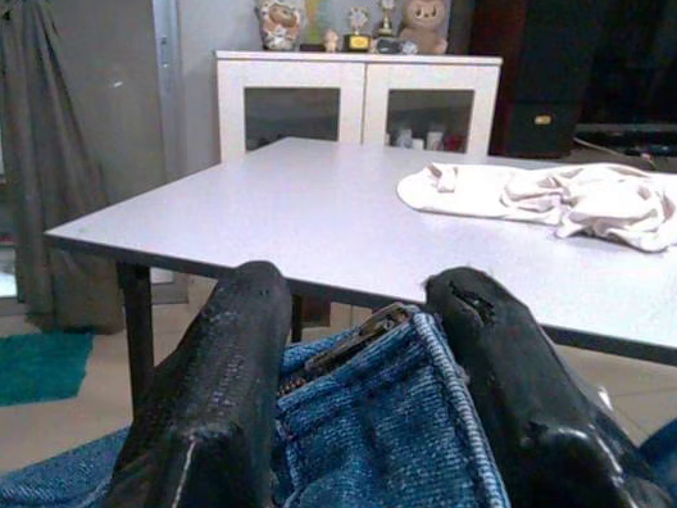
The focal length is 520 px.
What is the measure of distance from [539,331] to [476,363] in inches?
0.40

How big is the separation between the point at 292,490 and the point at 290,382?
1.9 centimetres

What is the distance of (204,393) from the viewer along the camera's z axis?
2.38 inches

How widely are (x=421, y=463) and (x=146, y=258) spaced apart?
1.625ft

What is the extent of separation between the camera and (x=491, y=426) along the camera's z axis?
0.210 ft

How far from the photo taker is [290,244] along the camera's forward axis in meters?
0.557

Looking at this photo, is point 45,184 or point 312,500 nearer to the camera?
point 312,500

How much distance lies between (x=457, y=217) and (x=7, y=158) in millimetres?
1287

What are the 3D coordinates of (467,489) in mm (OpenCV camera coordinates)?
(15, 28, 63)

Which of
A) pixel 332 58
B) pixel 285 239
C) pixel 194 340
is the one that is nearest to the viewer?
pixel 194 340

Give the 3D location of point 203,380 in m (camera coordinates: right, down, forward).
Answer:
(-0.016, 0.015, 0.062)

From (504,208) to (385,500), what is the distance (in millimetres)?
673

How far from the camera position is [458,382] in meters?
0.072

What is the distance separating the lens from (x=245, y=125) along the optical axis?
4.020ft

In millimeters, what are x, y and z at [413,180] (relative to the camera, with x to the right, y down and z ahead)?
(117, -115, 826)

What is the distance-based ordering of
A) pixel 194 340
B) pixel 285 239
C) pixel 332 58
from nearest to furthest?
1. pixel 194 340
2. pixel 285 239
3. pixel 332 58

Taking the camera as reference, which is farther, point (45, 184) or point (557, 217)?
point (45, 184)

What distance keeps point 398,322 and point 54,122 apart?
1536mm

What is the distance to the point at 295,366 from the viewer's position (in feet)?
0.325

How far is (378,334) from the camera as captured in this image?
9.1 cm

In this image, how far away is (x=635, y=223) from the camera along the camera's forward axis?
605 mm

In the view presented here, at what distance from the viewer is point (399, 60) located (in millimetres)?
1256

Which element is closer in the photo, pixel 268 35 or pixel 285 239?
pixel 285 239
